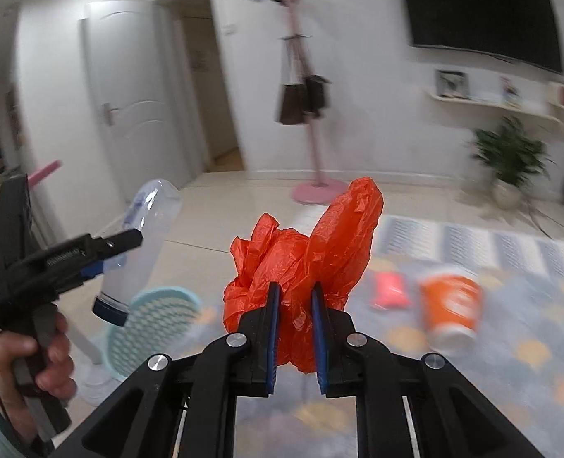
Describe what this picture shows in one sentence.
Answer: A black gripper holds a crumpled orange-red plastic bag in a room with a patterned mat on the floor, while a hand at the left works another black gripper holding a clear bottle-like object above a pale green basket.
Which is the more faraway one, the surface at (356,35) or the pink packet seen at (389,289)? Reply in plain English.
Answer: That would be the surface at (356,35).
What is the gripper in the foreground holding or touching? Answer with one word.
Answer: Bag
